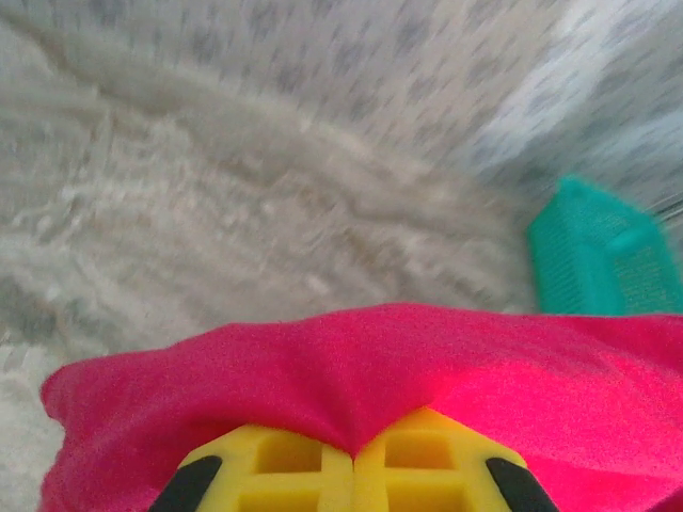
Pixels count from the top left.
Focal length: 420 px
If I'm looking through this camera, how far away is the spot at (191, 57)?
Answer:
55.2 cm
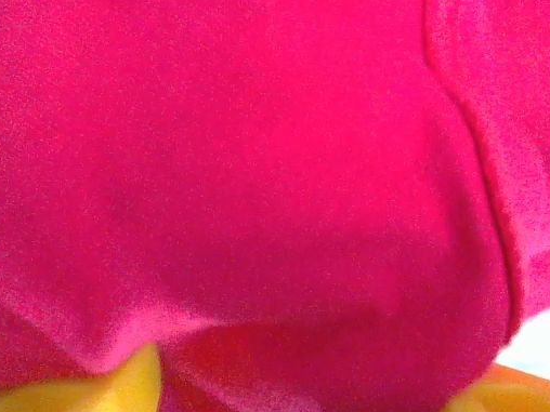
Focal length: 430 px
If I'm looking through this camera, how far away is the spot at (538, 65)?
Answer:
9.0 cm
